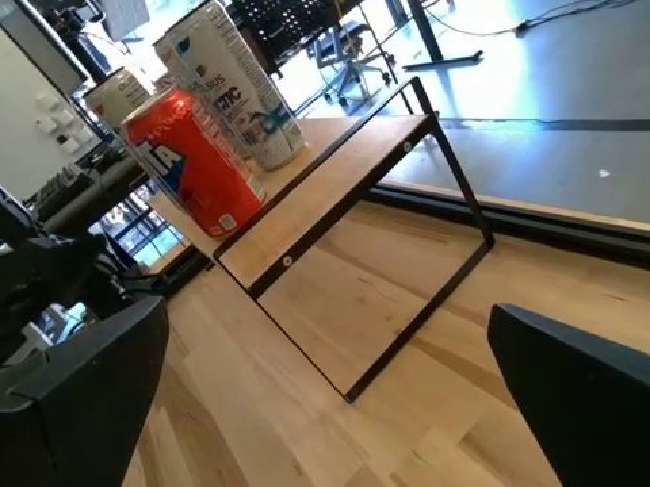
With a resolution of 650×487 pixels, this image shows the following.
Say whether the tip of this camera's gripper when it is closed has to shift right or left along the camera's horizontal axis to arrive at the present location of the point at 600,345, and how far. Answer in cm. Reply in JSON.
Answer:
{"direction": "right", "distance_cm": 4.8}

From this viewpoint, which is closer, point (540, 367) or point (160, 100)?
point (540, 367)

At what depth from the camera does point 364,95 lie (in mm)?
3373

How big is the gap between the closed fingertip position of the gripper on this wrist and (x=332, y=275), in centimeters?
41.0

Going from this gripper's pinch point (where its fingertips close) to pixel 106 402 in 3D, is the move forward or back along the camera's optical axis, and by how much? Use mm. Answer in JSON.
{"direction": "back", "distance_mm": 36}

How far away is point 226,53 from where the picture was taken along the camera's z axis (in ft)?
1.22

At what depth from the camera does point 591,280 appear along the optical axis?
0.34 metres

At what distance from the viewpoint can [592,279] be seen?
34.6 cm

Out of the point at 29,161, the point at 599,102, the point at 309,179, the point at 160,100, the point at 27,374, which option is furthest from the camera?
the point at 29,161

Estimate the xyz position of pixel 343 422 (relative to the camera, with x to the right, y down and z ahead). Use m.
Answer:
(0.014, 0.147, 0.360)

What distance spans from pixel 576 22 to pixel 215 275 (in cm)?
304.2

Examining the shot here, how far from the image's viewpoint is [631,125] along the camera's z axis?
72.50 inches

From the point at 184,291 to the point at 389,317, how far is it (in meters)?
0.39

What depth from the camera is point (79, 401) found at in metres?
0.07

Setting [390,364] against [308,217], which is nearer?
[308,217]

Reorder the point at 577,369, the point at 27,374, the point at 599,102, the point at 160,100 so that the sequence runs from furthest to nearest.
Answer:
the point at 599,102
the point at 160,100
the point at 577,369
the point at 27,374

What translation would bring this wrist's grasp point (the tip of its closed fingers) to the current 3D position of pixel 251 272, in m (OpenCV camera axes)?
(-0.057, 0.002, 0.203)

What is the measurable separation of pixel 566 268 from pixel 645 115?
1.91 metres

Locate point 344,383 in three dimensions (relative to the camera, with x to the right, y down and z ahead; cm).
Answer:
(1.6, 12.4, 38.9)

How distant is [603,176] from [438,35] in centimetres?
248.0

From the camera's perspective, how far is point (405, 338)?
0.39 meters

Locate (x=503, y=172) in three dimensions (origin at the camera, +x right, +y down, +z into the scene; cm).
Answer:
(80.4, -32.4, 204.6)

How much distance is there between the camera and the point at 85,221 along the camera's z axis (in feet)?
3.27

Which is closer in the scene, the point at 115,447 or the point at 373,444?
the point at 115,447

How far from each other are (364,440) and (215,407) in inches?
7.16

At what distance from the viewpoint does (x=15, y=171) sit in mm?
2624
